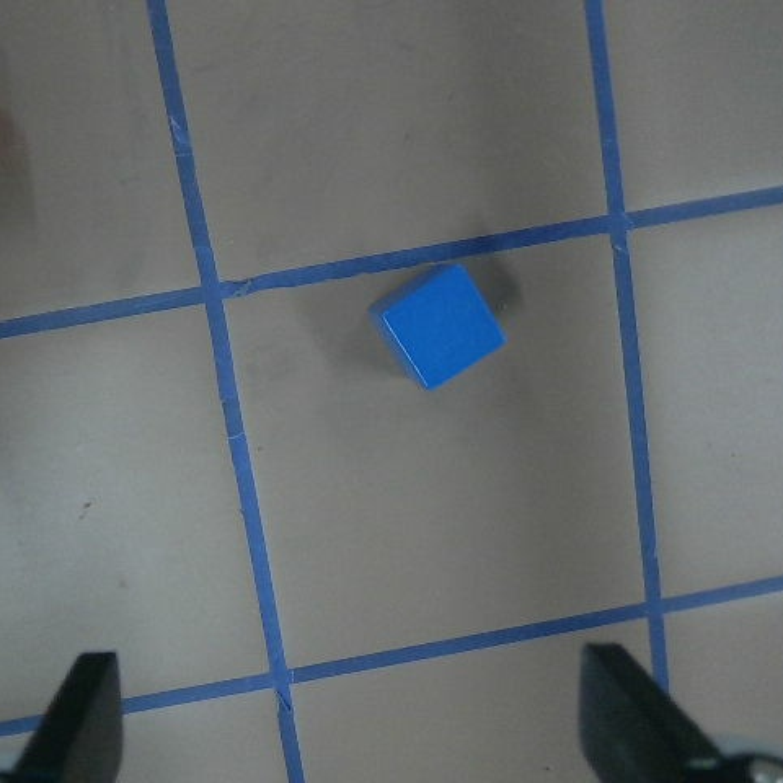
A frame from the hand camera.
Gripper direction (vertical, image) to get away from the blue block located at column 436, row 322: down.
The blue block located at column 436, row 322 is, relative to the gripper in this image, on the right.
